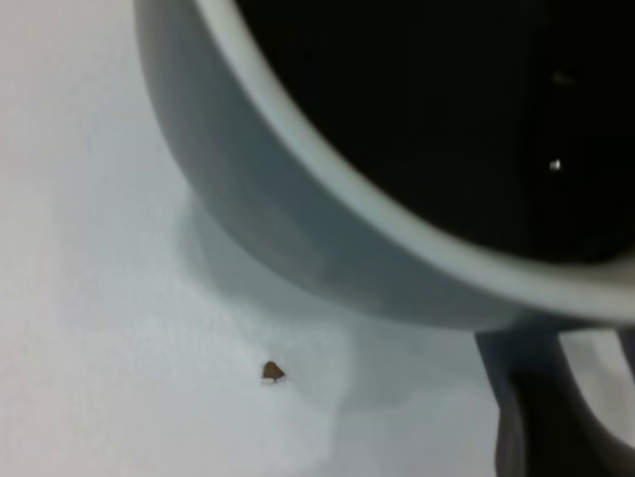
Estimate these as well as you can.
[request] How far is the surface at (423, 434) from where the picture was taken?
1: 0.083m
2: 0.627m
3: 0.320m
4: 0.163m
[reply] 4: 0.163m
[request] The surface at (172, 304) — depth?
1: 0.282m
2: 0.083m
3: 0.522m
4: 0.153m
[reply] 4: 0.153m
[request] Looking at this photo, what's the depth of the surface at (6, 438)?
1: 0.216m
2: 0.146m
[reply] 2: 0.146m
